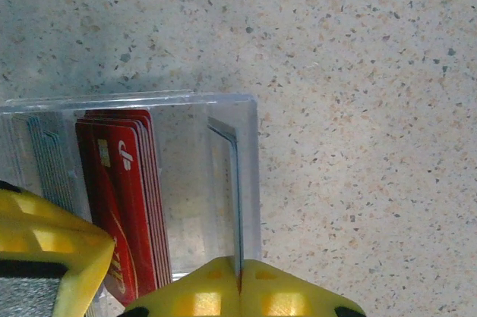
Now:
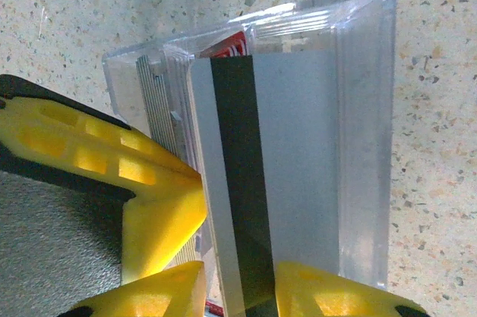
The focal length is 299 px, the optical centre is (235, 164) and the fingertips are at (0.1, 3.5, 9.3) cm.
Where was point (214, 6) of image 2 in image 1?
[88, 56]
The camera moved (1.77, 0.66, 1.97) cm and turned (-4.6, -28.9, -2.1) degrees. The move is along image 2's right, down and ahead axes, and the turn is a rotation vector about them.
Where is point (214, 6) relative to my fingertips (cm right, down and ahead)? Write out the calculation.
Same point in image 1: (88, 56)
Lens distortion: small
With the camera's turn undone = (88, 56) rotated by (4.6, 28.9, 2.1) degrees = (251, 38)
Disparity in x = 251 - 214 = 37 px
Pixels from centre = 251 - 235 = 16 px
Depth = (focal length * move right - pixels from centre * move ahead) / disparity = (299 * 1.77 - 16 * 1.97) / 37 = (529.23 - 31.52) / 37 = 497.71 / 37 = 13.5 cm
Right of the camera = (x - centre x) * depth / focal length = (214 - 235) * 13.5 / 299 = -0.9 cm
Down from the camera = (y - centre y) * depth / focal length = (6 - 164) * 13.5 / 299 = -7.1 cm
Offset = (right, down, depth) - fingertips = (-0.9, -7.1, 13.5) - (0.1, 3.5, 9.3) = (-1.0, -10.6, 4.2) cm
Between the fingers? no
